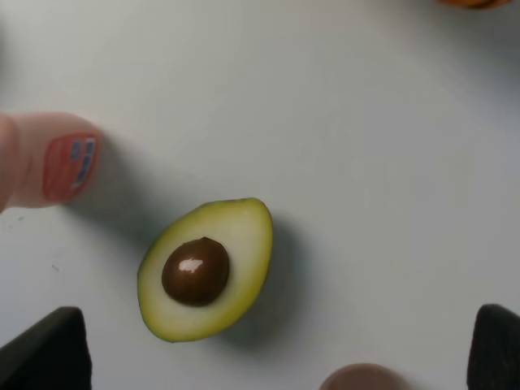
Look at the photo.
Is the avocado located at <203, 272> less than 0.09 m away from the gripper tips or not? no
